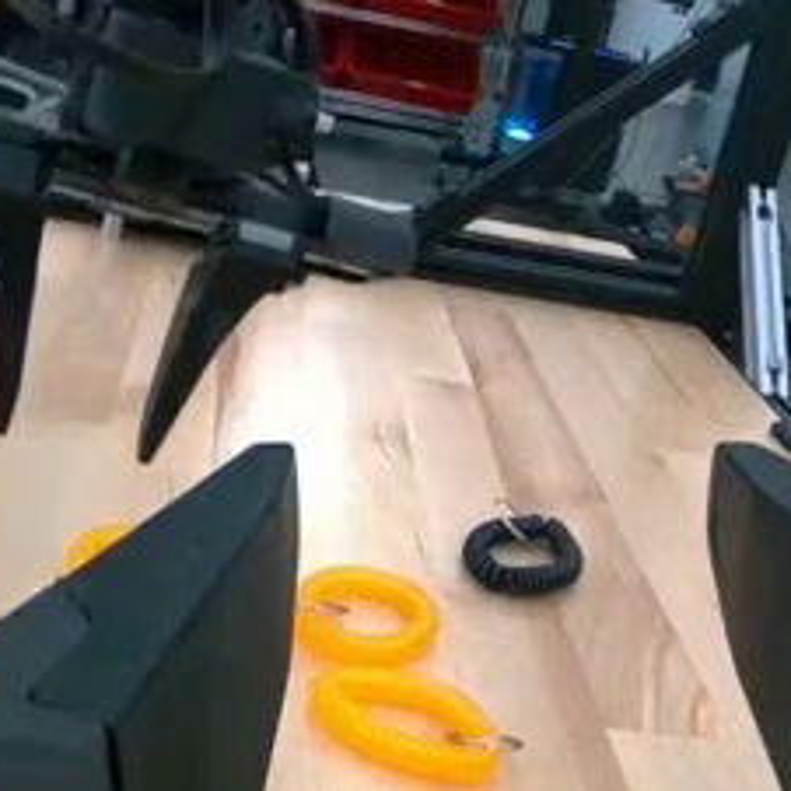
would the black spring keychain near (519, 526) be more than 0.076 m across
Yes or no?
no
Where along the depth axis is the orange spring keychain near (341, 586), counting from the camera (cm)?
Looks like 42.1 cm.
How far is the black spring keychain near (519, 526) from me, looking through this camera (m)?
Its depth is about 0.480 m.
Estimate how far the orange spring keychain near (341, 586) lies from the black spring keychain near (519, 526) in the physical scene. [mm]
My estimate is 94 mm.
